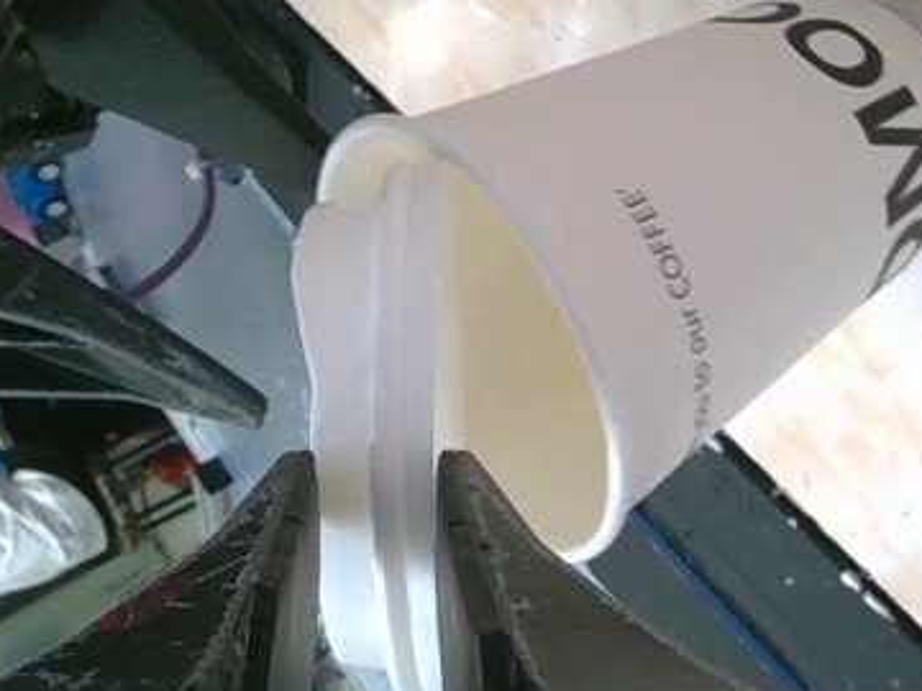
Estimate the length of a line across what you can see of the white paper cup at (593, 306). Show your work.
Real span ~ 7.0 cm
Edge pixels: (417, 118), (711, 432)
Span in the image = sqrt((711 - 417)**2 + (432 - 118)**2) = 430 px
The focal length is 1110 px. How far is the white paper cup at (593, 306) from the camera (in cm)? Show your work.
Depth = focal length * real span / span in the image = 1110 * 7.0 / 430 = 18.1 cm
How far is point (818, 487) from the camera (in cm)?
30.9
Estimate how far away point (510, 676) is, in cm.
7.7
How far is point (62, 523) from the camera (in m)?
2.974
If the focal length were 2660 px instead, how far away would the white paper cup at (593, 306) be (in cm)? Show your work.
Depth = focal length * real span / span in the image = 2660 * 7.0 / 430 = 43.3 cm
